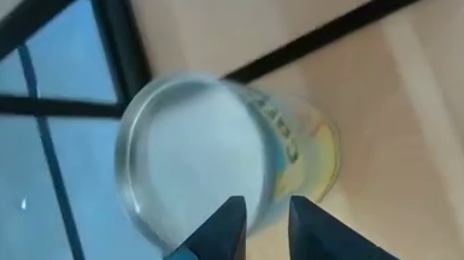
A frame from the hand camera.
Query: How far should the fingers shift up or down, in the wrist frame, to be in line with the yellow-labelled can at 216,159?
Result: Jog 4 mm up.
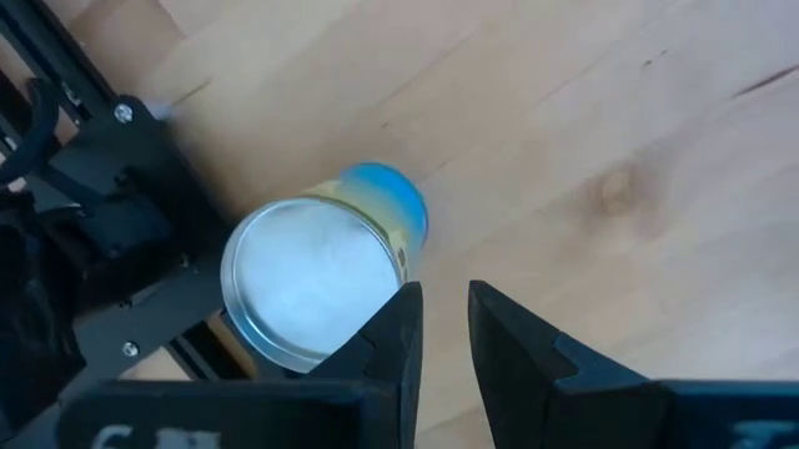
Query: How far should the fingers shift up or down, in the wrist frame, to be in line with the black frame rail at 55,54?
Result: Jog 71 mm up.
